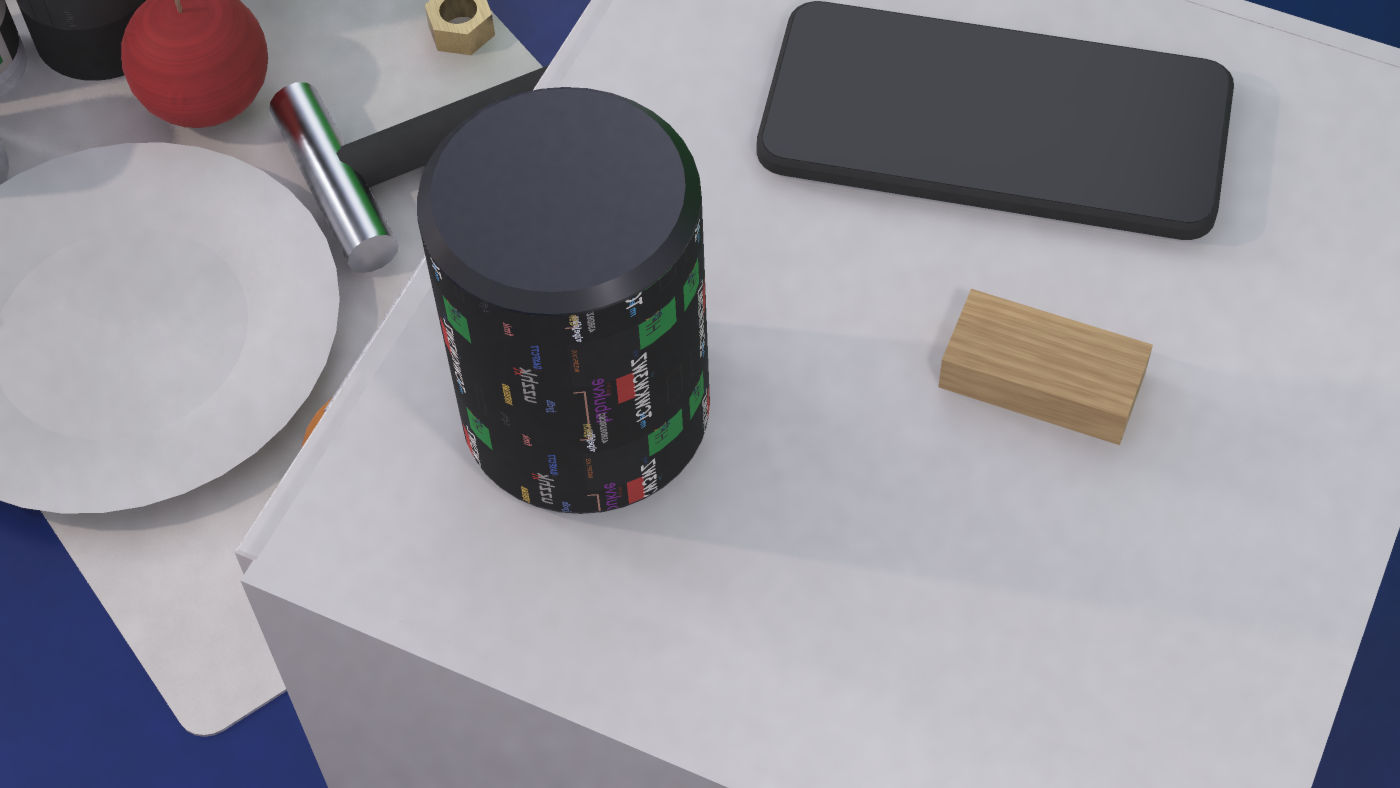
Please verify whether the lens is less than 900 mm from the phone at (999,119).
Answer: Yep.
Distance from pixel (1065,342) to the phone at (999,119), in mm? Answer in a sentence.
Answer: The Euclidean distance from the phone at (999,119) to pixel (1065,342) measures 92 mm.
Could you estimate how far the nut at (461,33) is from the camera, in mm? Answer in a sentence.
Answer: From the look of it, the nut at (461,33) is 1180 mm from the camera.
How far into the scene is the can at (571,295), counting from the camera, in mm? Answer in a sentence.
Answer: The can at (571,295) is at a depth of 562 mm.
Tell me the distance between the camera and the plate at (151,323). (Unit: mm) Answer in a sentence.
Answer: The distance from the camera to the plate at (151,323) comes out to 1102 mm.
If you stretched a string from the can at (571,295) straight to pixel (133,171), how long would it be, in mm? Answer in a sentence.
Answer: The distance from the can at (571,295) to pixel (133,171) is 640 mm.
